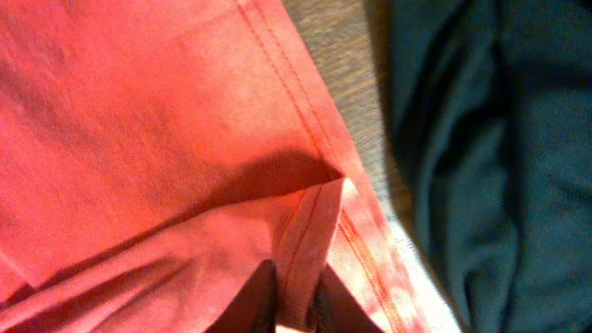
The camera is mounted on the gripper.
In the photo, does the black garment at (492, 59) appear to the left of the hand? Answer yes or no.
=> no
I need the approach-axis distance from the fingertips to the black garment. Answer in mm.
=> 46 mm
